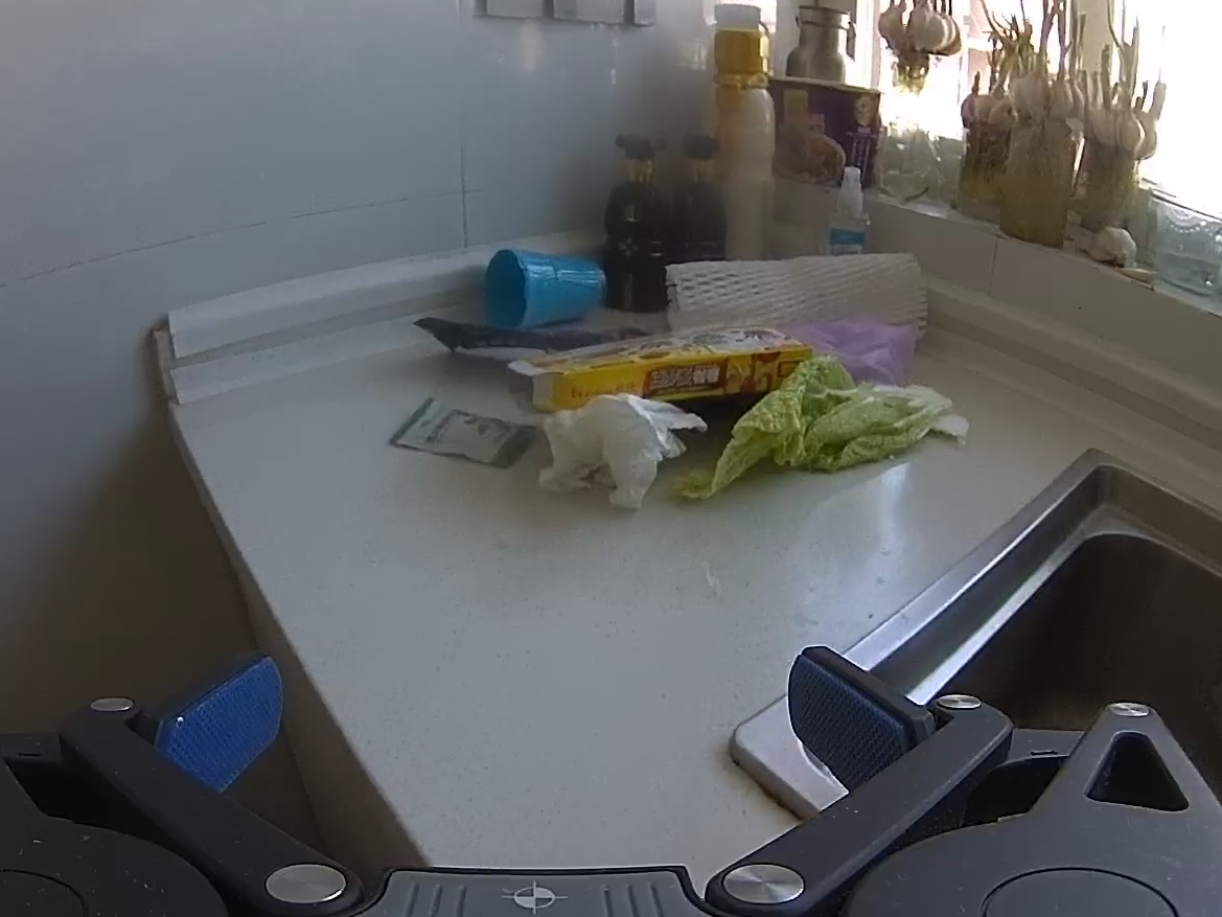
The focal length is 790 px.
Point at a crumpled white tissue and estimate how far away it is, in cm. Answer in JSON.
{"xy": [608, 443], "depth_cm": 37.3}
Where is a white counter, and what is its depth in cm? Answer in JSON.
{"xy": [535, 616], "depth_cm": 31.9}
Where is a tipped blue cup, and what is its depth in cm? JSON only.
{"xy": [540, 287], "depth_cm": 58.2}
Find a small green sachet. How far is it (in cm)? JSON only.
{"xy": [467, 433], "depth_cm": 45.9}
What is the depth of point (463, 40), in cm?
52.4
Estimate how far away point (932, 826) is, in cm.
6.7
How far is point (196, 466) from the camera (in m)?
0.436
